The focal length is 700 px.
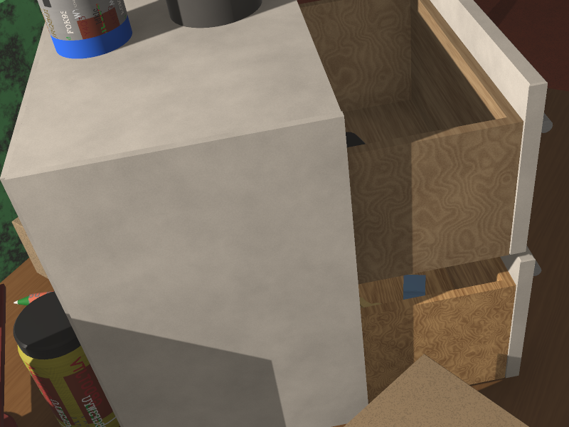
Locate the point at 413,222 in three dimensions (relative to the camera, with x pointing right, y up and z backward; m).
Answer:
(0.091, -0.006, -0.495)

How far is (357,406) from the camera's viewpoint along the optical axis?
0.607 meters

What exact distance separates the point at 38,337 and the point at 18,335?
0.063 ft

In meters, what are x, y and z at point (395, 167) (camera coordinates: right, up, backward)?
(0.073, 0.030, -0.462)

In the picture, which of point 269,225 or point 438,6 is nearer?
point 269,225

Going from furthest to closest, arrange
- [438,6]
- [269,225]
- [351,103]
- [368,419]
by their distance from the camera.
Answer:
[351,103], [438,6], [368,419], [269,225]

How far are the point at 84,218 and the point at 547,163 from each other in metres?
0.621

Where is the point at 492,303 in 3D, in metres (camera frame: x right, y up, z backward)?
(0.167, -0.072, -0.563)

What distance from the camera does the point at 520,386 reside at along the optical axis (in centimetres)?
62.8

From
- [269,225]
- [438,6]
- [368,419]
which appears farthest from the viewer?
[438,6]

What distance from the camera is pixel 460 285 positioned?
69.0cm

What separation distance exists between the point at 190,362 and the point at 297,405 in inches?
4.34

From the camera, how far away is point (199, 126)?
1.416 feet

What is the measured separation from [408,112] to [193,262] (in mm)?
313

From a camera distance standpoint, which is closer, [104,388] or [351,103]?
[104,388]

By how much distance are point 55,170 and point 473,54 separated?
0.312m

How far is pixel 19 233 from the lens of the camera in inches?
30.77

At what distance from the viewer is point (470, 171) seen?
47.4cm

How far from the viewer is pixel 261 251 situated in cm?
47.8

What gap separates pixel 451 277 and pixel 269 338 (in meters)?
0.262

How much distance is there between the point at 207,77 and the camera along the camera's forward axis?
477 millimetres

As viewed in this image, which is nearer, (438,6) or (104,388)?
(104,388)

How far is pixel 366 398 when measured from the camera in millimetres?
601
